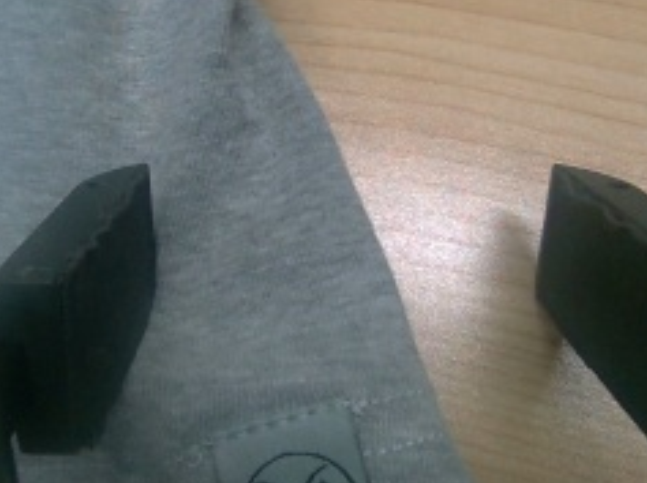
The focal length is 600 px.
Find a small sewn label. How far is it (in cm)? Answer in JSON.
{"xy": [288, 459], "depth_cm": 8.3}
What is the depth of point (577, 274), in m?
0.083
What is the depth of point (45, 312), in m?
0.064
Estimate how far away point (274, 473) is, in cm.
8.2
